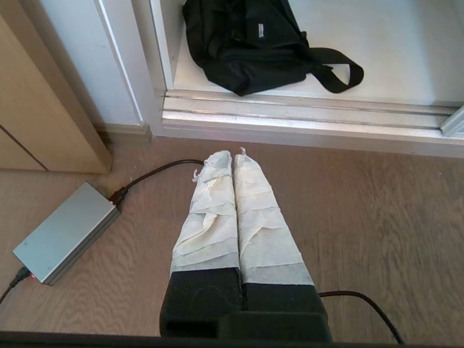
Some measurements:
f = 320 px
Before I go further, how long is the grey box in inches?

About 8.4 inches

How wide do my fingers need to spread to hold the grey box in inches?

About 4.4 inches

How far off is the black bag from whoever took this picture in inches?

About 29.0 inches

